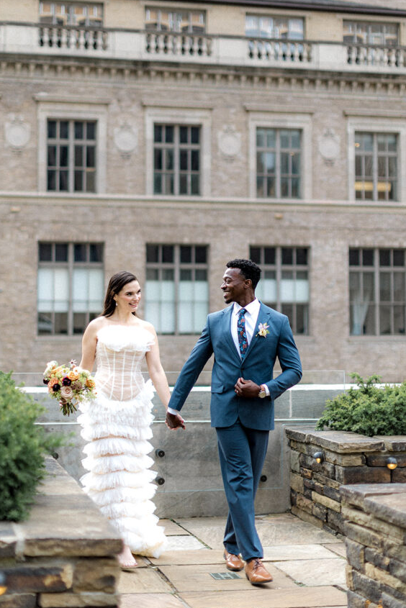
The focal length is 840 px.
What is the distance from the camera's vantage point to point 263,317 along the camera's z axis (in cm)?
643

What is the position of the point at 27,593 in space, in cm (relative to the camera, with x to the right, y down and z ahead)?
(-73, 120, 351)

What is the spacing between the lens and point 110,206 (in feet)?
90.5

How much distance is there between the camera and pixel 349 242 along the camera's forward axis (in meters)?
29.3

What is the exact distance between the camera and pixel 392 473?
7.42 m

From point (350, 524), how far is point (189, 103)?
24876 millimetres

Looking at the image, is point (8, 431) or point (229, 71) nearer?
point (8, 431)

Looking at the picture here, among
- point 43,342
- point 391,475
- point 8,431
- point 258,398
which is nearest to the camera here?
point 8,431

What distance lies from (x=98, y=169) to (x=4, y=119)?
11.3 ft

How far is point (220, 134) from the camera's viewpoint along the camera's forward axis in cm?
2871

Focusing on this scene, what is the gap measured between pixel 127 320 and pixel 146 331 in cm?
18

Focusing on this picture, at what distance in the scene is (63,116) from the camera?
90.9ft

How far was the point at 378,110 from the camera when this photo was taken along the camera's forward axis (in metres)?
29.8

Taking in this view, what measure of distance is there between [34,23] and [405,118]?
1340cm

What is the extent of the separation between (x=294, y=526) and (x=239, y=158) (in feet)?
72.0

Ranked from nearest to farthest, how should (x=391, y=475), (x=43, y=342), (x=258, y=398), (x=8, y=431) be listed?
(x=8, y=431) → (x=258, y=398) → (x=391, y=475) → (x=43, y=342)

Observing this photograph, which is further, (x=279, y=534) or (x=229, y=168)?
(x=229, y=168)

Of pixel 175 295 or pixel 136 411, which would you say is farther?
pixel 175 295

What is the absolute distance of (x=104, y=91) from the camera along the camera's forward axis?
1096 inches

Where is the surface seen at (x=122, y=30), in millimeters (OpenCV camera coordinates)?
(-2719, -9188, 27839)

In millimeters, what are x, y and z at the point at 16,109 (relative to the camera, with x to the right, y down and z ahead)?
(-6132, -6428, 27323)

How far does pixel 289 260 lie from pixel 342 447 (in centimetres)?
2210

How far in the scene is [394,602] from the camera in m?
4.38
